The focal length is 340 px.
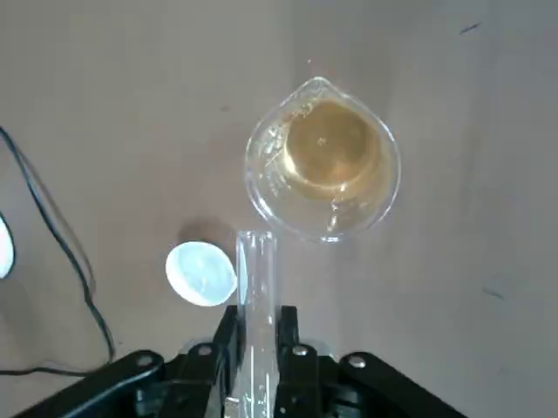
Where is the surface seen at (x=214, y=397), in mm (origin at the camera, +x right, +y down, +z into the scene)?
(-19, 53, 97)

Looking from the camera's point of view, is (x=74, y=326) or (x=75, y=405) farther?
(x=74, y=326)

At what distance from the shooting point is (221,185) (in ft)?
0.947

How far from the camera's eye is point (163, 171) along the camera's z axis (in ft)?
0.966

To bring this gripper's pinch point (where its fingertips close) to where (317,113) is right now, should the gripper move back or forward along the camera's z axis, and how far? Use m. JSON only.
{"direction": "forward", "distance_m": 0.079}

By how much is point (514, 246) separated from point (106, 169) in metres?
0.349

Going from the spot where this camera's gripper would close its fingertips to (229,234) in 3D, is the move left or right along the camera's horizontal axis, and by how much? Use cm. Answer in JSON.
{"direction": "left", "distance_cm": 3.8}

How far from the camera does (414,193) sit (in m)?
0.260

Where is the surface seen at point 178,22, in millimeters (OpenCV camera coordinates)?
(-74, -139, 244)

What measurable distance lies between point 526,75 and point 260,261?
0.705 feet

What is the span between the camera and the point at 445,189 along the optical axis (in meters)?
0.255

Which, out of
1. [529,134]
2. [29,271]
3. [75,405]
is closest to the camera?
[75,405]

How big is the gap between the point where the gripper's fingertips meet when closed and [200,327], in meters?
0.230

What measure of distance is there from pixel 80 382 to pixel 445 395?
354 mm

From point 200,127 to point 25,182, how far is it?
7.78 inches

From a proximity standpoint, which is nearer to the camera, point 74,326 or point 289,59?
point 289,59

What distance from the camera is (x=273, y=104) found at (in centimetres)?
25.2

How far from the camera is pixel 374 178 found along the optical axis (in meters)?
0.252

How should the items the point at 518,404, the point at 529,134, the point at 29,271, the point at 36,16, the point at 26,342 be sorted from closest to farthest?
the point at 529,134 < the point at 36,16 < the point at 518,404 < the point at 29,271 < the point at 26,342

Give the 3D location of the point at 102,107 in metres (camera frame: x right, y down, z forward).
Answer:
(-0.149, -0.089, 0.281)

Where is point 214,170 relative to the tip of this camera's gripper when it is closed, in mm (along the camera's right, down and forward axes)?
(-47, -87, 128)

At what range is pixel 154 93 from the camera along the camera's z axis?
268mm

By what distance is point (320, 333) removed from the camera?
13.11 inches

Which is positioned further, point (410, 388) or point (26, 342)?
point (26, 342)

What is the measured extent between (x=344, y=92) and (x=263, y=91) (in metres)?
0.059

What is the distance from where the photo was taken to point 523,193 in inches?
9.65

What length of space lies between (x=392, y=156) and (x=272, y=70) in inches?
4.20
